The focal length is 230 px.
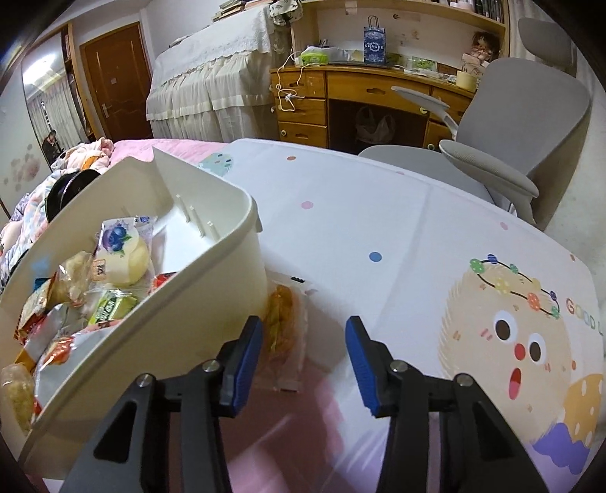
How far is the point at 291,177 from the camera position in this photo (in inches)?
10.62

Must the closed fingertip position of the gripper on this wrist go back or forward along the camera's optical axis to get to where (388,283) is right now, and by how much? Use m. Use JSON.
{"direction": "forward", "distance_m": 0.037}

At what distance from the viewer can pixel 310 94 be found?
94.3 cm

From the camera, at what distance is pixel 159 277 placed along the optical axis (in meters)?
0.145

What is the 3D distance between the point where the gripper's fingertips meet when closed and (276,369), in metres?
0.035

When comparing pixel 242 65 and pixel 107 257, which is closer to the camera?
pixel 107 257

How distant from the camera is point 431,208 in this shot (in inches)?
8.53

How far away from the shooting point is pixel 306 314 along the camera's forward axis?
0.153m

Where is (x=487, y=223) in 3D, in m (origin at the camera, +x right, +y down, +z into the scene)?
(0.205, -0.042, 0.198)

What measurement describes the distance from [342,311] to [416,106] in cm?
100.2

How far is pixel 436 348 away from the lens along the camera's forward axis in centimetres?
13.0

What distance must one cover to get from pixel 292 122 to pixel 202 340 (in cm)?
130.6

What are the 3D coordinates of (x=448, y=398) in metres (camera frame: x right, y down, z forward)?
(0.051, 0.048, 0.059)

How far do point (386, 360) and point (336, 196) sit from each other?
19.0 cm

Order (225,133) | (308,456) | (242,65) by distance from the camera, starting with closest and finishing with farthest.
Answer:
(308,456)
(242,65)
(225,133)

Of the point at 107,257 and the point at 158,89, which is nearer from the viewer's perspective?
the point at 107,257

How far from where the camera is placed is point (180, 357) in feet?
0.298

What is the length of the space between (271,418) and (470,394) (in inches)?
4.23

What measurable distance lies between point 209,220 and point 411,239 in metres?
0.173

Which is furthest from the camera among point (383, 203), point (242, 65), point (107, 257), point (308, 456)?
point (242, 65)

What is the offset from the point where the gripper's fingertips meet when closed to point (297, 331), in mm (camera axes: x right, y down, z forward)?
(-5, 6, 6)

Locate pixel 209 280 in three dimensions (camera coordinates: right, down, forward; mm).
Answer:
(-38, 7, 87)

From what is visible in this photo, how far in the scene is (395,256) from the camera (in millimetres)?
181

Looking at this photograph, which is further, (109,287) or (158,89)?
(158,89)

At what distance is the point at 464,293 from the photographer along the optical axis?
0.152 metres

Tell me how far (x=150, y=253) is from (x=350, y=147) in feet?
4.707

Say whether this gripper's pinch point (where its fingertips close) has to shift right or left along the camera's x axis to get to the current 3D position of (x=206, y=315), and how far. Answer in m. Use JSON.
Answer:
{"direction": "left", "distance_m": 0.044}
